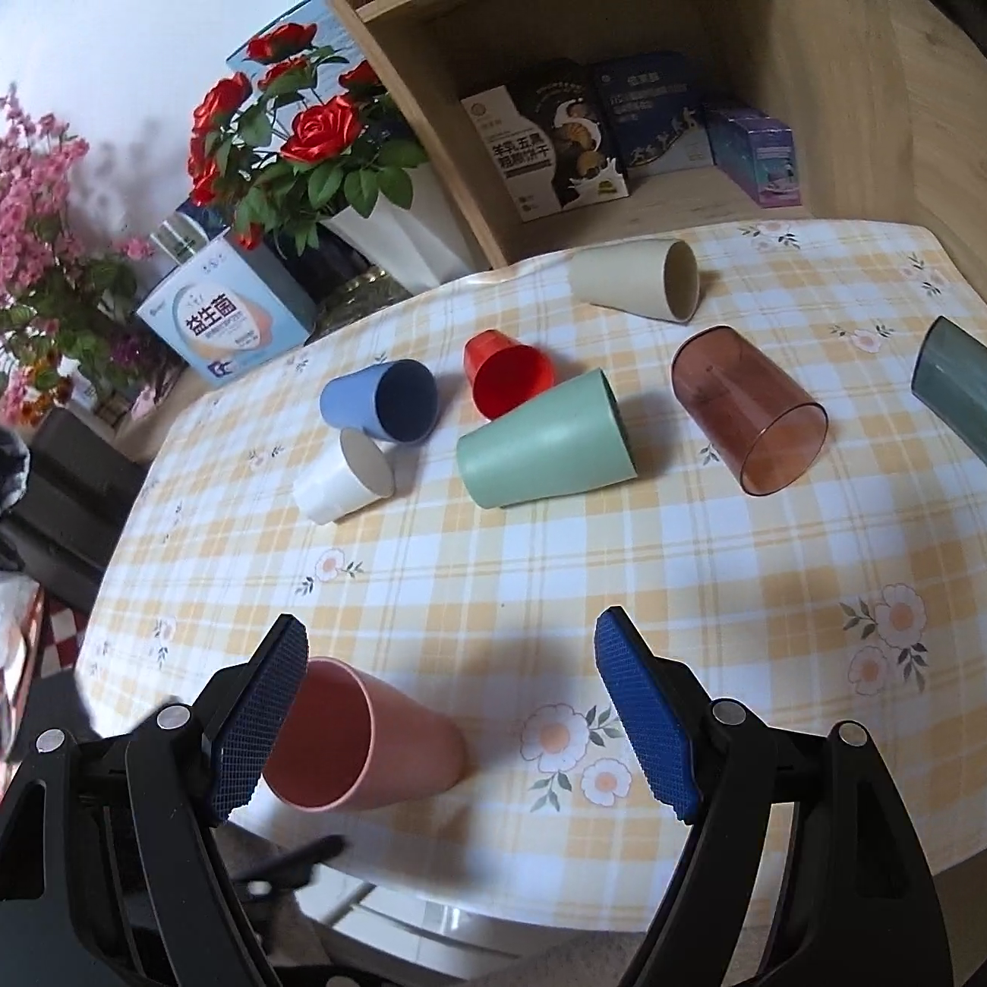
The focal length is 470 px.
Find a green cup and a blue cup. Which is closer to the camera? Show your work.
Green cup: pixel (561, 443), depth ≈ 25.9 cm
Blue cup: pixel (388, 402), depth ≈ 38.1 cm
Depths: 25.9 < 38.1
Closer: green cup
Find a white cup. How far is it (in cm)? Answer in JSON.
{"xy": [350, 474], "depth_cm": 33.9}
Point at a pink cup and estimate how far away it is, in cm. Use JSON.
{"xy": [354, 742], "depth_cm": 22.5}
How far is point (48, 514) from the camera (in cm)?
68.8
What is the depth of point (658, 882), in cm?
15.5
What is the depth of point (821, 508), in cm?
21.2
